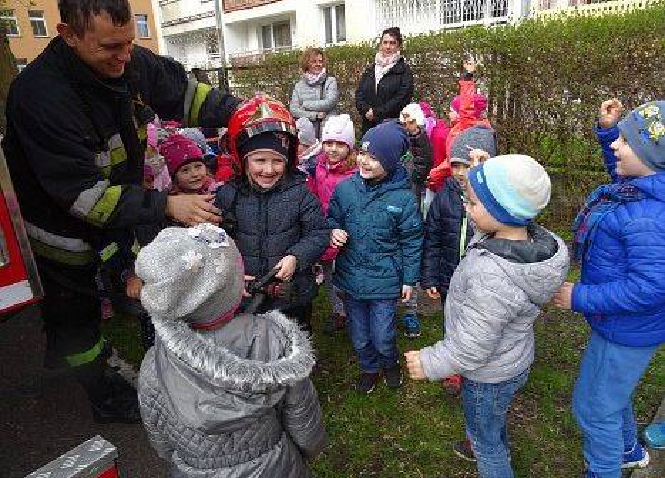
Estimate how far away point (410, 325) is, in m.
3.863
